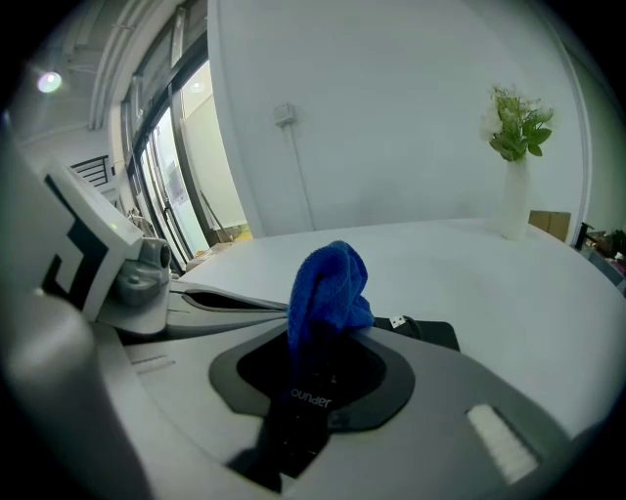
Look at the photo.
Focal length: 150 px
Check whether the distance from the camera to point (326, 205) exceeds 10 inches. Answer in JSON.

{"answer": true}

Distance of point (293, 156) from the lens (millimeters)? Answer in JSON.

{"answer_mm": 561}

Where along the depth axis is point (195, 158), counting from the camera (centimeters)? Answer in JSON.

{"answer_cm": 104.1}

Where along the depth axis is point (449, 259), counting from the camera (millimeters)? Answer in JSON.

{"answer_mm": 211}

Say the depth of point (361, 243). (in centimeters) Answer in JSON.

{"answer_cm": 35.4}

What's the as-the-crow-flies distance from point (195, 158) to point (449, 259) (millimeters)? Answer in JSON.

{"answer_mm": 1836}

